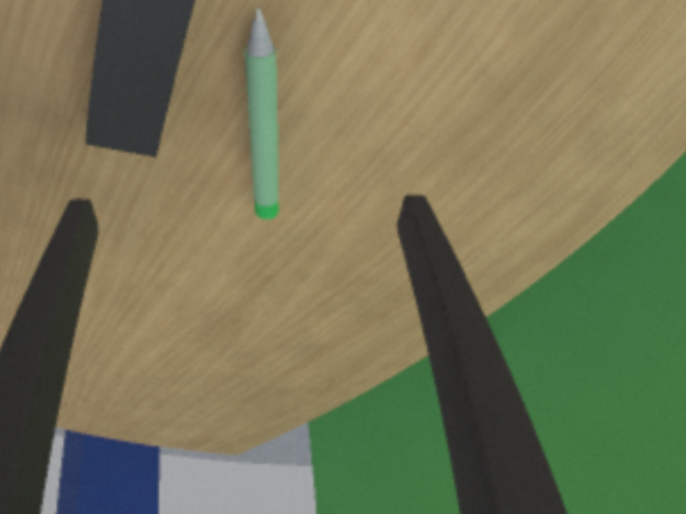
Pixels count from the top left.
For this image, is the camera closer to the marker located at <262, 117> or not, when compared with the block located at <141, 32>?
No
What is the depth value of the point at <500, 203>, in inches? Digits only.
14.8
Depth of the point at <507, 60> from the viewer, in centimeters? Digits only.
26.8
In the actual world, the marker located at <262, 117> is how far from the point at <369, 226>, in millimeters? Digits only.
140
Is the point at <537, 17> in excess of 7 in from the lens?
Yes
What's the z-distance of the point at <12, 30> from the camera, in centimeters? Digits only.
19.3
